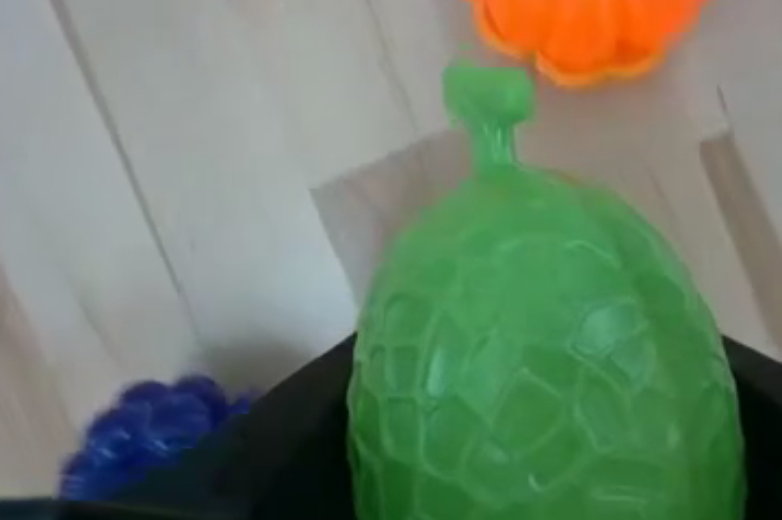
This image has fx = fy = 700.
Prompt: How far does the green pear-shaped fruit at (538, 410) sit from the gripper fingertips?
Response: ~4.0 centimetres.

